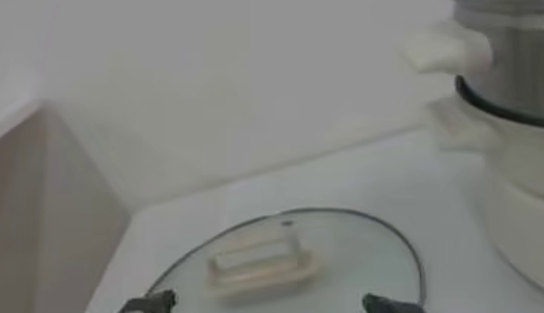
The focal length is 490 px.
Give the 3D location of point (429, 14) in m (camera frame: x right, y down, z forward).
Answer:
(0.192, -0.174, 0.613)

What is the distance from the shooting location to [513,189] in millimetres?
347

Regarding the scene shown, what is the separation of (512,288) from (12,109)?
598 millimetres

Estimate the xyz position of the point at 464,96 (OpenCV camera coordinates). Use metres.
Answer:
(0.138, -0.042, 0.357)

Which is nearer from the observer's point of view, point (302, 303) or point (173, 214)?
point (302, 303)

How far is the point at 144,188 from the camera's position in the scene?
0.716 metres

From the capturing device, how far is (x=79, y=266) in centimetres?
77.4

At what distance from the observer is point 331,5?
2.006 feet

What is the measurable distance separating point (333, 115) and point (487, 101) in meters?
0.338

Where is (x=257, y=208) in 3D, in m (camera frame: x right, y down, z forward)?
(-0.018, 0.066, 0.607)

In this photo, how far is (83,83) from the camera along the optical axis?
0.659 metres

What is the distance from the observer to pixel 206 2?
0.614 meters

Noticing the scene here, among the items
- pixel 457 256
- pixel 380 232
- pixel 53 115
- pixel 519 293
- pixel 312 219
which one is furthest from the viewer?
pixel 53 115

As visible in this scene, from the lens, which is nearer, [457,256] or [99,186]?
[457,256]

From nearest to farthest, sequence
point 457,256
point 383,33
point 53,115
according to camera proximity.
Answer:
point 457,256
point 383,33
point 53,115

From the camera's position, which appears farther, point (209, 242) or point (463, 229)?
point (209, 242)

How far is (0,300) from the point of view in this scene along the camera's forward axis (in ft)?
2.639

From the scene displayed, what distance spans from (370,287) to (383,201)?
0.440 ft

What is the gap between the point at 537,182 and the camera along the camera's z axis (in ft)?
1.050

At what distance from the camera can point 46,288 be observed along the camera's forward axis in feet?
2.605

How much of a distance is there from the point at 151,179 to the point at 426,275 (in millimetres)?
432

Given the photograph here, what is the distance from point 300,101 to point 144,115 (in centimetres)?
21.7

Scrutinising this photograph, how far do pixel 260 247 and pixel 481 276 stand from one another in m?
0.186
